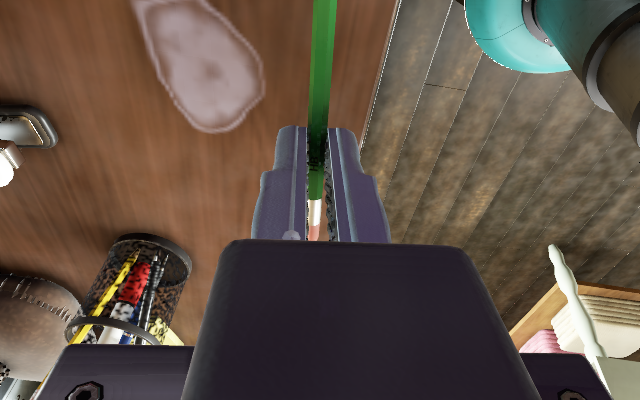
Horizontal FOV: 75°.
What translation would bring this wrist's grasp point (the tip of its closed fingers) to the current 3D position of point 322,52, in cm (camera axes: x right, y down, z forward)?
(0.2, -2.8, -2.7)

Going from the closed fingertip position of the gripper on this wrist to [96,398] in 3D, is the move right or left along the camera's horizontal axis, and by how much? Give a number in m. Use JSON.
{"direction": "left", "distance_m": 0.028}

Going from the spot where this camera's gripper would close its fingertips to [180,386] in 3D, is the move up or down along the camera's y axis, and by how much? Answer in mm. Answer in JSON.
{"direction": "down", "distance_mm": 47}

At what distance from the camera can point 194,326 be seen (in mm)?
535

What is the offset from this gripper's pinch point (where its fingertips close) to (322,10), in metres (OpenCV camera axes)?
(0.002, -0.039, -0.034)

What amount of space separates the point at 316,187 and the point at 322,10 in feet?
0.217

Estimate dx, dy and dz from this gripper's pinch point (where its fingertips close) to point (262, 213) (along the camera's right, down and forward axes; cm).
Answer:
(-1.4, 2.5, -5.7)

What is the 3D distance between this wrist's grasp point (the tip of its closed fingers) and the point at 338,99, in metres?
0.128

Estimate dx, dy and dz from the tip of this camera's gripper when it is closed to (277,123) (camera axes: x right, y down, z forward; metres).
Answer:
(-0.029, -0.034, 0.136)

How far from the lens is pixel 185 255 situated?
1.378ft

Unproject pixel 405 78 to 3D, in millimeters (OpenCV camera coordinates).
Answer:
(264, -375, 1283)

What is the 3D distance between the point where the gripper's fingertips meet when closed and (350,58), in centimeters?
12.0

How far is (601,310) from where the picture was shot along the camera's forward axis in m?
1.645

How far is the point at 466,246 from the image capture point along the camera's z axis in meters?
1.815

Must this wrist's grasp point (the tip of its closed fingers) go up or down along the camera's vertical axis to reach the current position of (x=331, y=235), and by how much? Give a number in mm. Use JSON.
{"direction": "down", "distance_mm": 32}

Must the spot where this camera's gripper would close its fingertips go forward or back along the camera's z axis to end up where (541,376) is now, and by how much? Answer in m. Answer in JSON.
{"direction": "back", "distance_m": 0.105}

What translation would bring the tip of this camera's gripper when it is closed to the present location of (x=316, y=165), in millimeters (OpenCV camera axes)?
(0, 8, -4)

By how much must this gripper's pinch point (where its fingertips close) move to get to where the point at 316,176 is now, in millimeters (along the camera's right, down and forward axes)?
(0, 12, -1)
